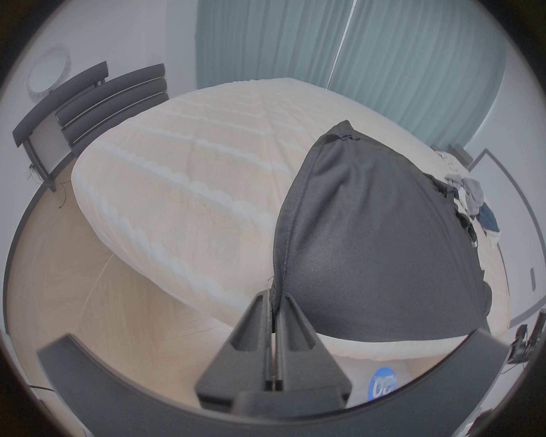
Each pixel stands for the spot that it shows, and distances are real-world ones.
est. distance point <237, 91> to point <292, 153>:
40.7 cm
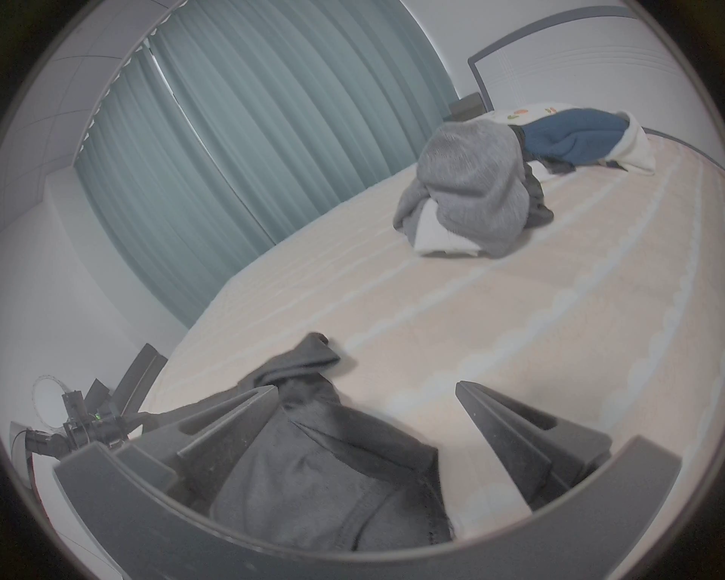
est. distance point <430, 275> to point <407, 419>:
14.6 cm
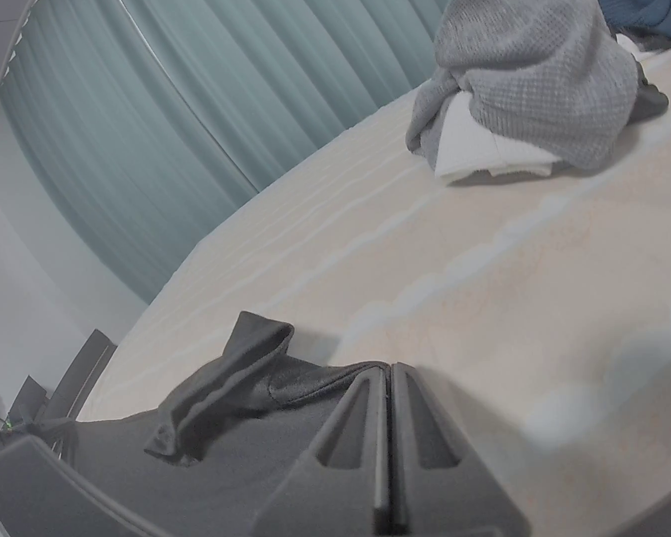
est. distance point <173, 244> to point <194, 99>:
99.2 cm
